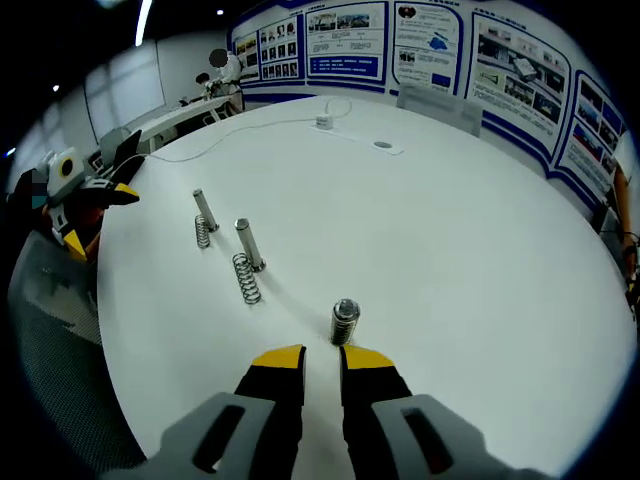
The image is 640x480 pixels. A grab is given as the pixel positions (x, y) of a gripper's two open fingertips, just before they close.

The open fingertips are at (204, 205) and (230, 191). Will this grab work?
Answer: No

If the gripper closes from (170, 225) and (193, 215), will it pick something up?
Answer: No

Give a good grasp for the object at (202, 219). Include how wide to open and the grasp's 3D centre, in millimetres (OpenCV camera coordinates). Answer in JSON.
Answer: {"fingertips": [[193, 218], [218, 207]], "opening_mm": 33, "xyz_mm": [-138, -40, 216]}

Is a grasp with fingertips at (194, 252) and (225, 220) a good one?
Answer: No

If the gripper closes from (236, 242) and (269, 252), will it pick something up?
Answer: Yes

